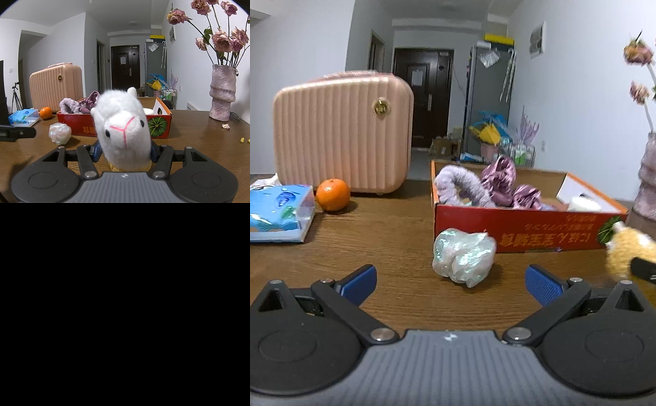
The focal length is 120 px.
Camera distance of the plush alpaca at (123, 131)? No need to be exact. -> 7 cm
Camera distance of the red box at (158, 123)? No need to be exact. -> 28 cm
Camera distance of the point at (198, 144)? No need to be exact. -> 25 cm
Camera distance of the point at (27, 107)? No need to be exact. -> 316 cm
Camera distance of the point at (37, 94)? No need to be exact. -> 48 cm
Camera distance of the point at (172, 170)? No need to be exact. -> 18 cm
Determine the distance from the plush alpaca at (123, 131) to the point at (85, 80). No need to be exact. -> 285 cm
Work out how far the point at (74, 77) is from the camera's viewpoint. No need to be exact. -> 49 cm
